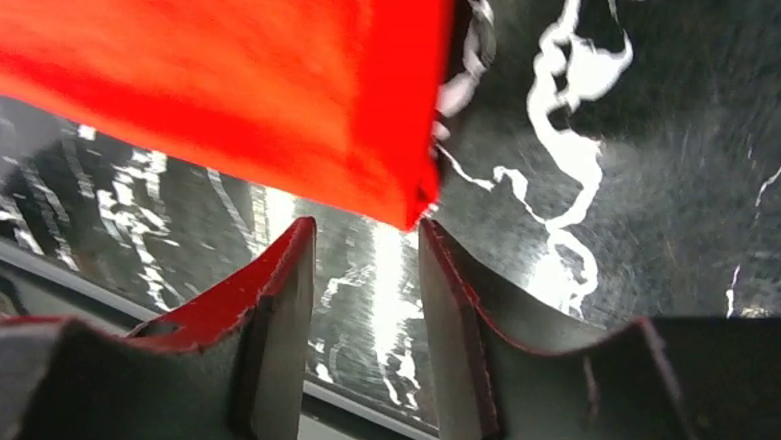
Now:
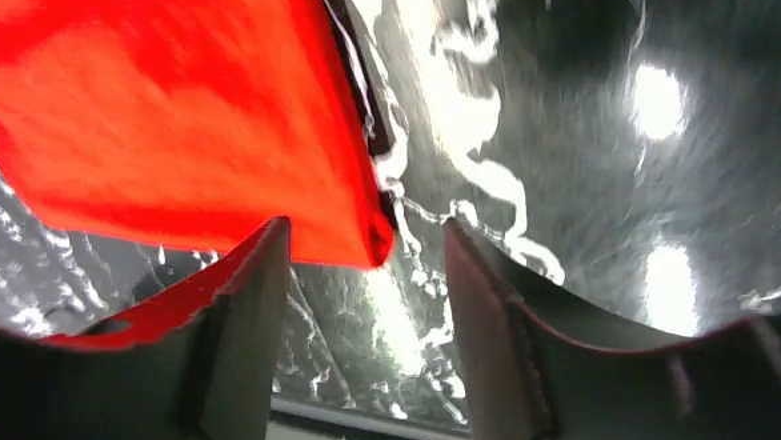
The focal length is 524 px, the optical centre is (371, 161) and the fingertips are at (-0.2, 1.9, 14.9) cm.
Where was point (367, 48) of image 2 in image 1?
out of view
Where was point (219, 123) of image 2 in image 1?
out of view
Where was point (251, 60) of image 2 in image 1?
out of view
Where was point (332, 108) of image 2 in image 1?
[426, 15]
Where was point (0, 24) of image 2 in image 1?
out of view
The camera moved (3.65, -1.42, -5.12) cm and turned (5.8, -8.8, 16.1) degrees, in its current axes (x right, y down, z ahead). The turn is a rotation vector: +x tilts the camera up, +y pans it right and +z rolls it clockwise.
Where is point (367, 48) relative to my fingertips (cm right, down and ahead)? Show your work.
In image 1: out of view, so can't triangulate
Depth ≈ 19.1 cm
Right of the camera = (x - centre x) · depth / focal length = (367 - 371) · 19.1 / 524 = -0.1 cm
Down from the camera = (y - centre y) · depth / focal length = (48 - 161) · 19.1 / 524 = -4.1 cm
Offset = (right, down, depth) - fingertips = (-0.1, -4.1, 19.1) - (-0.2, 1.9, 14.9) = (0.1, -6.0, 4.2) cm
Between the fingers? no
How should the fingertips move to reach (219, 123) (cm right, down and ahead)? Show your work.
In image 1: out of view, so can't triangulate
Depth ≈ 21.4 cm
Right of the camera = (x - centre x) · depth / focal length = (219 - 371) · 21.4 / 524 = -6.2 cm
Down from the camera = (y - centre y) · depth / focal length = (123 - 161) · 21.4 / 524 = -1.6 cm
Offset = (right, down, depth) - fingertips = (-6.2, -1.6, 21.4) - (-0.2, 1.9, 14.9) = (-6.0, -3.5, 6.5) cm
Between the fingers? no
